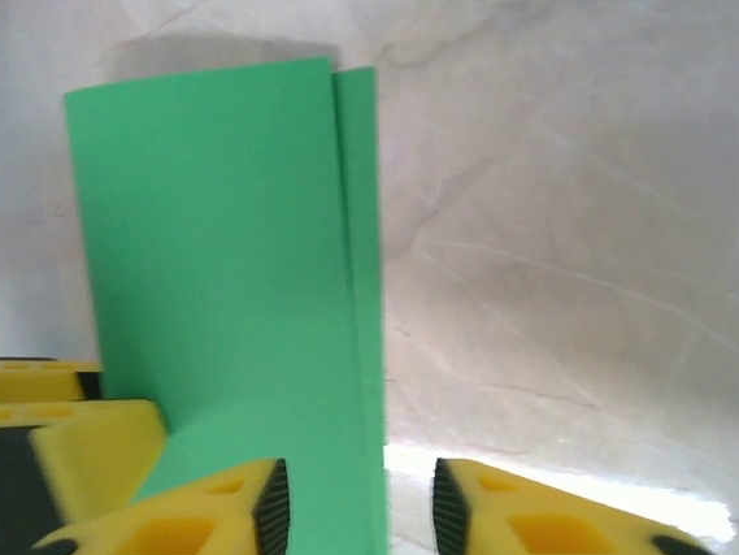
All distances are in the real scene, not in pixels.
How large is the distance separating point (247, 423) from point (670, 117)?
5.07 inches

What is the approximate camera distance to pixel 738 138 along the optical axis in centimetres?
9.4

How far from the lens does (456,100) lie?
0.376 ft

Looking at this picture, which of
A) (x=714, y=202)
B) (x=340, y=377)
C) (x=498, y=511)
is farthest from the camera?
(x=340, y=377)

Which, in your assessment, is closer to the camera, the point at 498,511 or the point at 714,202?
the point at 498,511

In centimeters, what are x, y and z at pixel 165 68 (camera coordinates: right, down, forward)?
(-6.0, -6.2, 15.0)

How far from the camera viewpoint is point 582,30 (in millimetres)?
102

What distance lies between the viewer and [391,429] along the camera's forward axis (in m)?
0.137

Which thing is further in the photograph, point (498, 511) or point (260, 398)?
point (260, 398)

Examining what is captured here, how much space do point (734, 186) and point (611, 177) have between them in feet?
0.068

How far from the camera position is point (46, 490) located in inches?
4.39

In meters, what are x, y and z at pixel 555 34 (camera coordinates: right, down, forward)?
(0.037, -0.049, 0.104)

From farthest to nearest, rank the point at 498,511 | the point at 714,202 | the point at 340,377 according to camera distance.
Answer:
the point at 340,377, the point at 714,202, the point at 498,511

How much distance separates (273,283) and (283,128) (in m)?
0.041

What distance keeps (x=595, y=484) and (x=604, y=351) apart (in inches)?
1.23

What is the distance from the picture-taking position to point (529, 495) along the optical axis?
0.241ft

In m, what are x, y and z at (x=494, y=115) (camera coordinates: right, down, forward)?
(0.027, -0.035, 0.112)

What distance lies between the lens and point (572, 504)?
0.071 metres

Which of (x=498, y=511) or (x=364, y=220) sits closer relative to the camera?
(x=498, y=511)

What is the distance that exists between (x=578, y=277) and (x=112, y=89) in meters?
0.133

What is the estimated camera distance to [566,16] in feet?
0.337

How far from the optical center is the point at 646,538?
2.46 inches

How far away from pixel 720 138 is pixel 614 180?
0.018m
